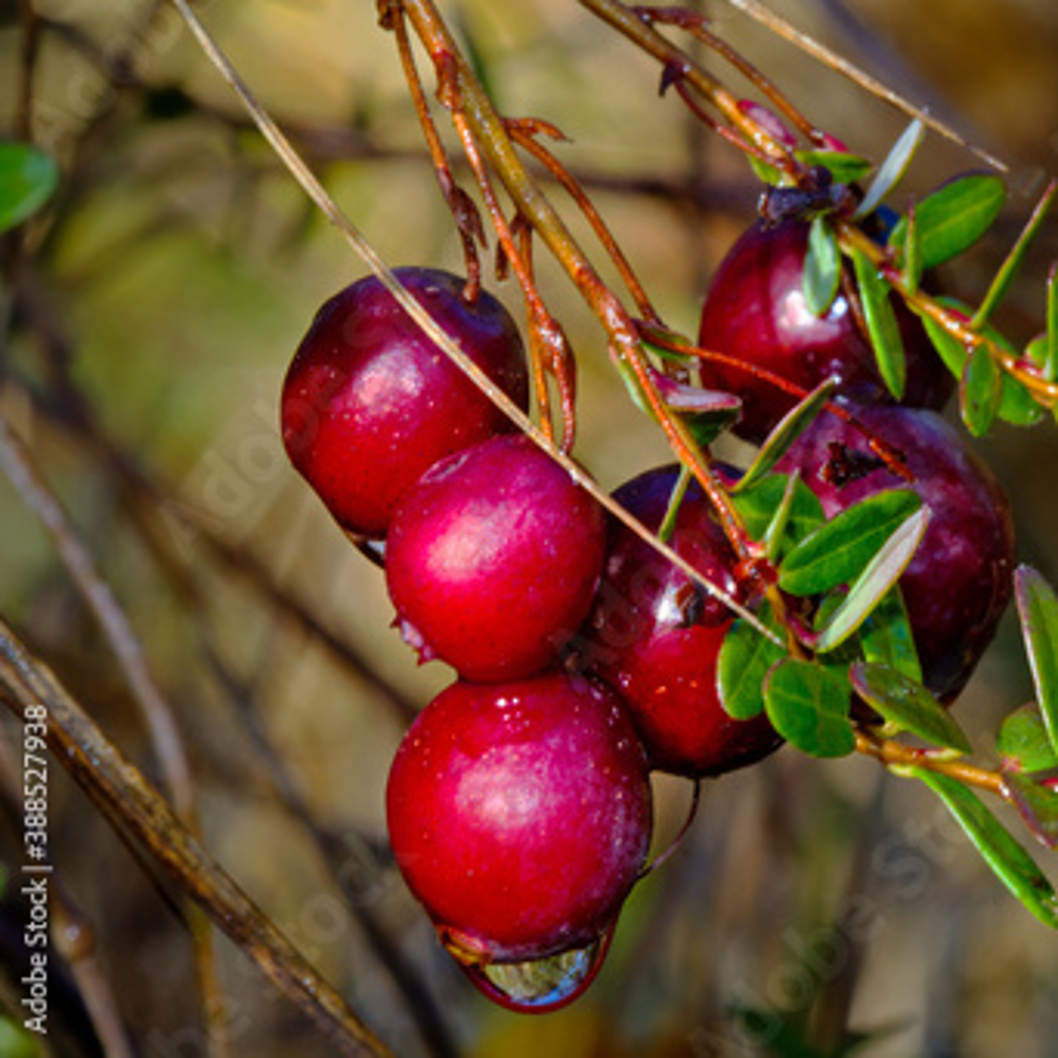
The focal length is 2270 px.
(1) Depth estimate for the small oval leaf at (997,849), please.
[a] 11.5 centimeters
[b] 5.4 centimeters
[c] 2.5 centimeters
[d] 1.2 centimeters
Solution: a
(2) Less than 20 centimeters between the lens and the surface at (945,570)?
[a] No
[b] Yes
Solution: b
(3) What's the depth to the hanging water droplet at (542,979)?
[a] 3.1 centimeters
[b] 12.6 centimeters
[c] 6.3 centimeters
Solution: b
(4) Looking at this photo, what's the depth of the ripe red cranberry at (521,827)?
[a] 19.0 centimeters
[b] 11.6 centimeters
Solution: b
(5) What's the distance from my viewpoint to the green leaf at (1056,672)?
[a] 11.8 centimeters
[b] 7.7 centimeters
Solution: a
